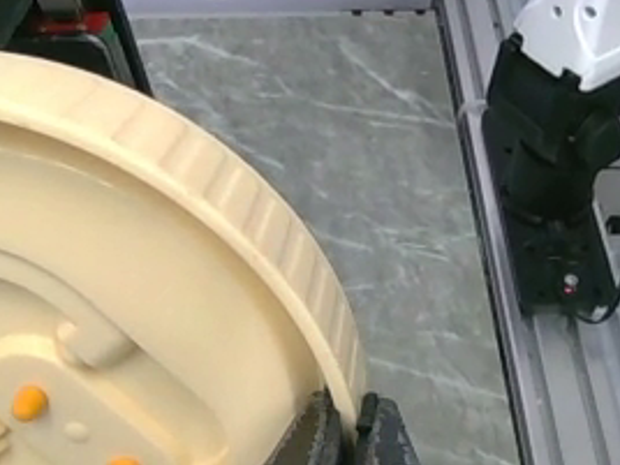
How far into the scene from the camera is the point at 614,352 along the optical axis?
590 mm

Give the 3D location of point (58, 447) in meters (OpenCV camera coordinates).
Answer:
(-0.044, 0.038, 0.160)

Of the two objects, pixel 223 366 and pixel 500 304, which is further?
pixel 500 304

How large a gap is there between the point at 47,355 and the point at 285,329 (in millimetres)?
41

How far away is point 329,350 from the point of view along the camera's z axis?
0.128 meters

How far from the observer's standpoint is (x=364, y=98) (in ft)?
2.497

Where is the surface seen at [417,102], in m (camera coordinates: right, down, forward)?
(0.090, -0.106, 0.757)

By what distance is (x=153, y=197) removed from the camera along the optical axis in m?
0.133

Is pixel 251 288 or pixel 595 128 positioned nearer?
pixel 251 288

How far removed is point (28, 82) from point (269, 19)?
0.724 meters

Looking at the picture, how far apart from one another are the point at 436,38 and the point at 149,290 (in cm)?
71.1

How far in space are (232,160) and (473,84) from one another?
2.180 feet

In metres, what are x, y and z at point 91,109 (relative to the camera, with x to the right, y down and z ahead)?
(-0.028, -0.016, 0.124)

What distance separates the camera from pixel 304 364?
139mm

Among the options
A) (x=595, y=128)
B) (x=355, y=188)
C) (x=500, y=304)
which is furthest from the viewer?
(x=355, y=188)

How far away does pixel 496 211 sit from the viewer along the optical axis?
0.668m

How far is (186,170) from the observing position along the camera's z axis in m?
0.123

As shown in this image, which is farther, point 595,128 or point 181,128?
point 595,128

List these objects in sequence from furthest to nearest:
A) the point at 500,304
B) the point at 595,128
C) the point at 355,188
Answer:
the point at 355,188
the point at 500,304
the point at 595,128

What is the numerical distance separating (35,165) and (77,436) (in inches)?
1.96

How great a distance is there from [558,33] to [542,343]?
202mm

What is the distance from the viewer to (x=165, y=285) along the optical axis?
13.8 cm

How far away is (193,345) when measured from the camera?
0.141 meters
